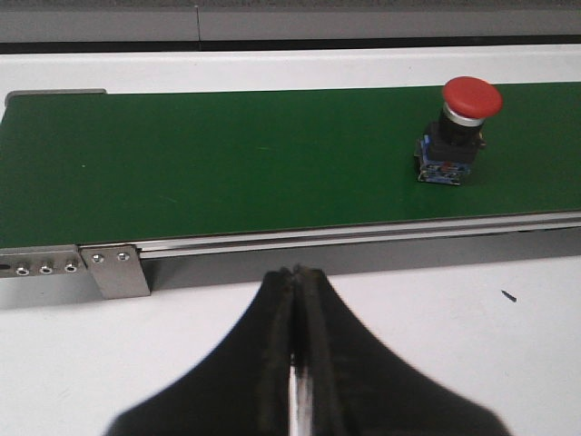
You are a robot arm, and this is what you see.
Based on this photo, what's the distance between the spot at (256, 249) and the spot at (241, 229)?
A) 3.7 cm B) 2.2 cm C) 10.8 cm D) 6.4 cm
B) 2.2 cm
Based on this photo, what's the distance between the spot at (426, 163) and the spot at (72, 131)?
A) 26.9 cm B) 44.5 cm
A) 26.9 cm
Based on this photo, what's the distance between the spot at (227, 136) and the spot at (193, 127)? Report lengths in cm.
2.9 cm
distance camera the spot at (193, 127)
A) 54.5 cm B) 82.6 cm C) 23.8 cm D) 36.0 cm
D) 36.0 cm
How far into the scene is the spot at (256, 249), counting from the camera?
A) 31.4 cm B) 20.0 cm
A) 31.4 cm
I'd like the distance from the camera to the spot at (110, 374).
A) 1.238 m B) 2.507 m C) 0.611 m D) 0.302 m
D) 0.302 m
